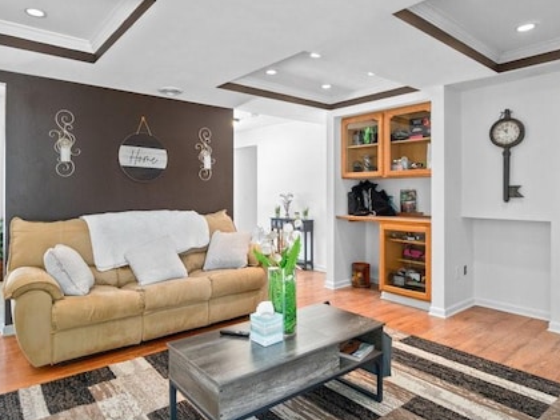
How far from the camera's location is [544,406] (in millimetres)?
2443

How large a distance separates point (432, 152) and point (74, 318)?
3.67m

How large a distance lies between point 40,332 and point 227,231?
2134 millimetres

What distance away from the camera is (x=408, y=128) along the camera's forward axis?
4.71 m

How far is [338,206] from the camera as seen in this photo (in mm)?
5270

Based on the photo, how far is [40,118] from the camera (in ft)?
11.6

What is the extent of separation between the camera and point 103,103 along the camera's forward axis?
3.92 m

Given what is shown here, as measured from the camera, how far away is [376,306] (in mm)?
4508

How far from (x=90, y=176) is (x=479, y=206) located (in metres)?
4.05

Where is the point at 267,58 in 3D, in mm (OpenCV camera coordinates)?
(-104, -1200, 3018)

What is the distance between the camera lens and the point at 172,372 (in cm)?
212

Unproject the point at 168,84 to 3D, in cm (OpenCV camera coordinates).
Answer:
(-111, -125, 379)

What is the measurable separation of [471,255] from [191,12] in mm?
3871

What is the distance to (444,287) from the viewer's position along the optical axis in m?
4.13

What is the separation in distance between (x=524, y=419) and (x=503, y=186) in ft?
7.94

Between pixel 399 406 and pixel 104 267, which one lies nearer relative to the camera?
pixel 399 406

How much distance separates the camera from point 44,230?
3.40 m

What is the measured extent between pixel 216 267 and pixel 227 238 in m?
0.33

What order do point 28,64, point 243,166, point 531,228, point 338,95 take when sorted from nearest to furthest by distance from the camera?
point 28,64, point 531,228, point 338,95, point 243,166

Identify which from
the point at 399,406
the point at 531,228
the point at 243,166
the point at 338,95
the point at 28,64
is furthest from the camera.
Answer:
the point at 243,166

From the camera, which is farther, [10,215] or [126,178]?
[126,178]

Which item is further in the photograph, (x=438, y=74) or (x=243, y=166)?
(x=243, y=166)

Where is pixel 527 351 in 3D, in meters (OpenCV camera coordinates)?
(1.95, 1.11, 3.29)
